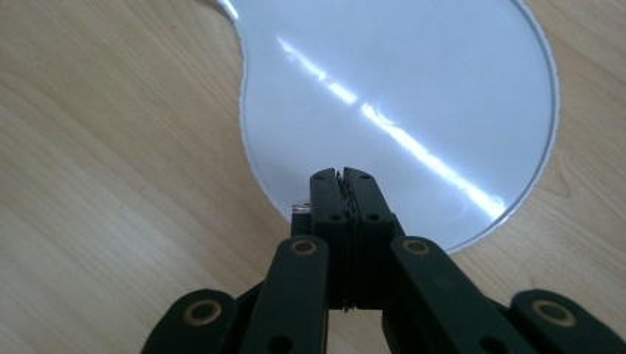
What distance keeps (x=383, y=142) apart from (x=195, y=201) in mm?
118

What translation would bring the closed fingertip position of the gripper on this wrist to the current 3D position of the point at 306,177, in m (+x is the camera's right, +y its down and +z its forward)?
(-0.012, -0.006, 0.067)

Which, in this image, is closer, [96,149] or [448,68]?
[448,68]

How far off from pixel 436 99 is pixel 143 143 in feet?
0.578

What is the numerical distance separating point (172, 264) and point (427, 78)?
0.189 metres

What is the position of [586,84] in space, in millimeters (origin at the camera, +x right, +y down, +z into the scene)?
(153, -51, 177)

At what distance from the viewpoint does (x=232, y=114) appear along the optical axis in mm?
194

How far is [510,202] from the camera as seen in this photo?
0.567ft

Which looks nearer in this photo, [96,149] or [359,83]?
[359,83]

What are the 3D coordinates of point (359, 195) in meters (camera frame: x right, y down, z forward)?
(0.014, 0.006, 0.094)

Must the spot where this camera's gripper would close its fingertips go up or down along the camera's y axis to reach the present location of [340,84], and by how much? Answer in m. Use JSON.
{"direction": "up", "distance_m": 0.059}

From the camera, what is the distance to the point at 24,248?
0.209 m

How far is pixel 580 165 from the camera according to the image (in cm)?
17.9

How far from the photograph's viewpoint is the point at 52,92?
20.2 centimetres

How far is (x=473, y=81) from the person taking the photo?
17.5cm

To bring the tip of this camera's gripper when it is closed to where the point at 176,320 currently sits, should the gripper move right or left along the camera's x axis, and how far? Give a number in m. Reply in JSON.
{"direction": "left", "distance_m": 0.031}

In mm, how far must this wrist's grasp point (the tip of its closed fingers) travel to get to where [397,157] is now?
78

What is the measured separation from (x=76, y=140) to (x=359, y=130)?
17.8cm

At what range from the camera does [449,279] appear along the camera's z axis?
0.199 ft

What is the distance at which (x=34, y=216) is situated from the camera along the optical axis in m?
0.207

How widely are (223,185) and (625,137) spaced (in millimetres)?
230

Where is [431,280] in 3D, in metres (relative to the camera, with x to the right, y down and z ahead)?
(0.022, 0.020, 0.060)

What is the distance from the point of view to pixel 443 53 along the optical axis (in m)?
0.177

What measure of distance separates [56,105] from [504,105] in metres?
0.269

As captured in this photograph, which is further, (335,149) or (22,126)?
(22,126)
